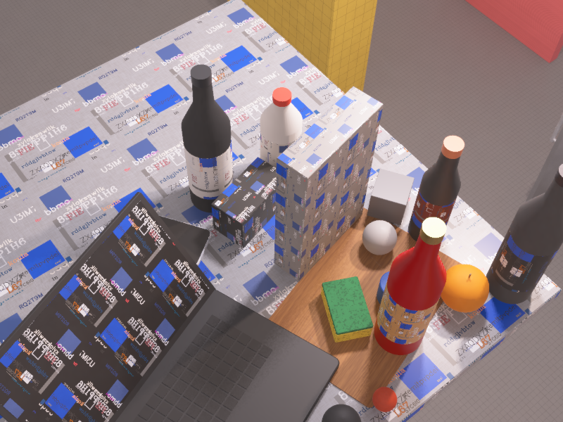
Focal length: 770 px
(1) distance from the ball seen at (384, 399) to the bottle seen at (412, 292)? Roughly is fine. Reply in plain English.
Solution: Measured in 3D, the distance from the ball seen at (384, 399) to the bottle seen at (412, 292) is 0.2 m.
(2) Between the bottle seen at (412, 292) and the surface at (317, 257), which is nearer the lens? Reply in plain English.
Solution: From the camera's viewpoint, the closer of the surface at (317, 257) and the bottle seen at (412, 292) is the bottle seen at (412, 292).
(3) Using depth, how far is the cube seen at (390, 196) from the box seen at (324, 181)? Roughly is fine. Reply in plain English.
Solution: A string stretched from the cube seen at (390, 196) to the box seen at (324, 181) would measure 0.2 m.
